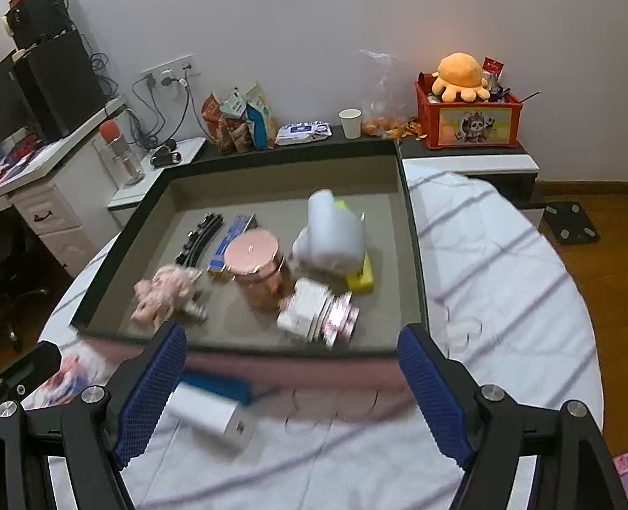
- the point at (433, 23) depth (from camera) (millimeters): 850
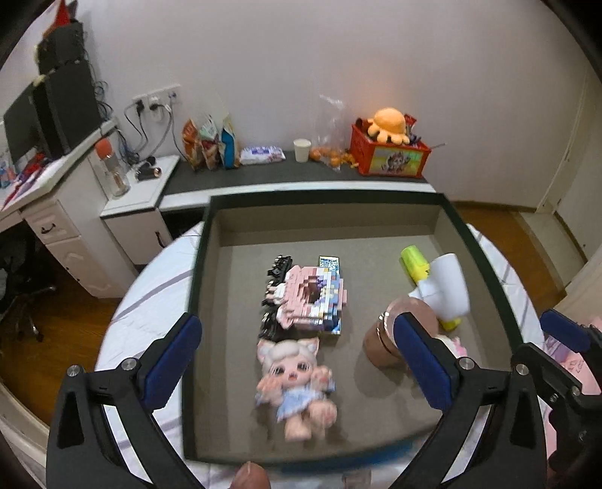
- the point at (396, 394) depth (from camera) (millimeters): 154
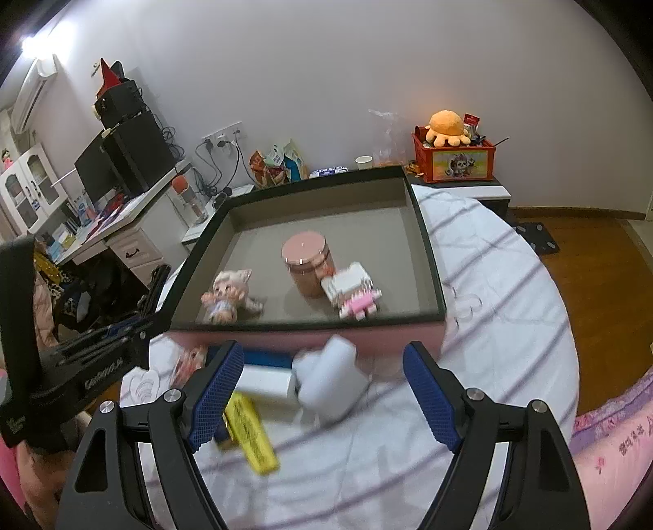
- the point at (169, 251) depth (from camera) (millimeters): 1006
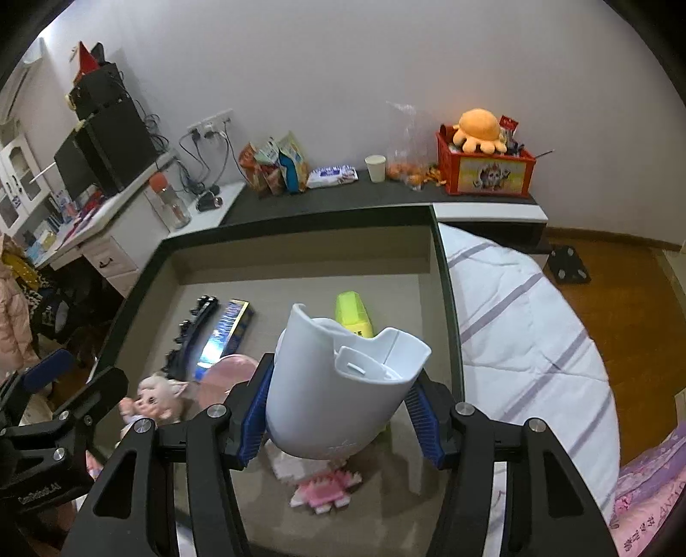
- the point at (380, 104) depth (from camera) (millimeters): 769
